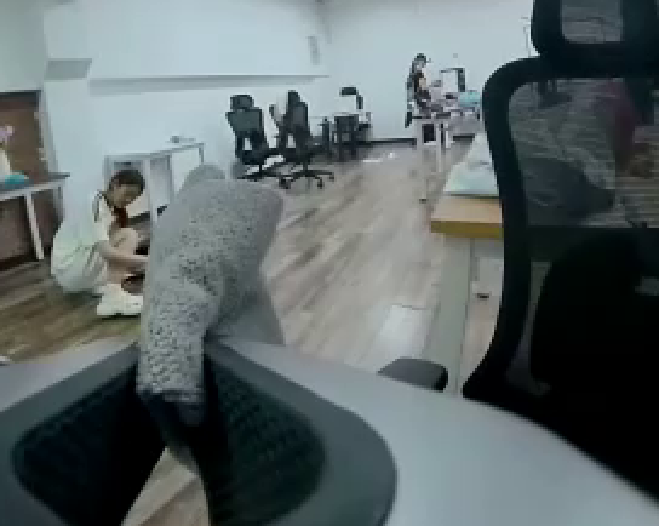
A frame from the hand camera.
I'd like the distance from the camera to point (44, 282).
about 2.013 m

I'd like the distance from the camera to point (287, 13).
about 4.891 m

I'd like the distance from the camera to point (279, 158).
about 5.068 m

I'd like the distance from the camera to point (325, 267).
about 2.305 m

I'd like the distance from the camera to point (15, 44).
about 1.661 m

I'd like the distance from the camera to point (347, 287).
about 2.077 m

